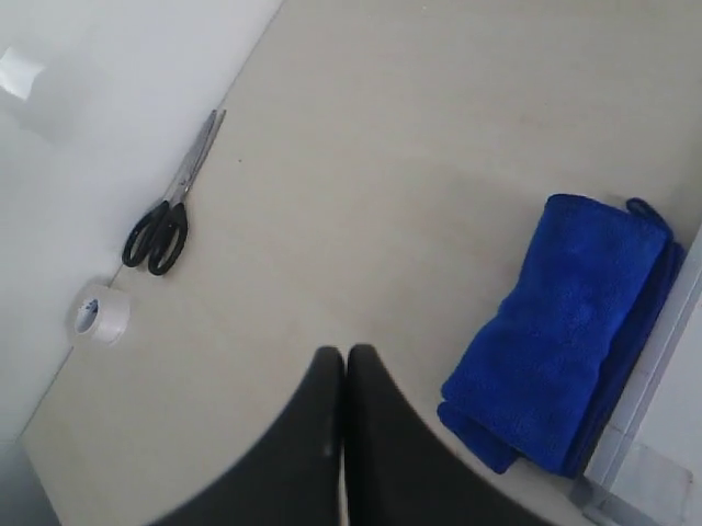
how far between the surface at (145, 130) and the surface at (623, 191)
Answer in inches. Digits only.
18.5

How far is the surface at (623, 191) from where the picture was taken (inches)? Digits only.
13.1

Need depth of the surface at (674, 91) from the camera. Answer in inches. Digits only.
13.3

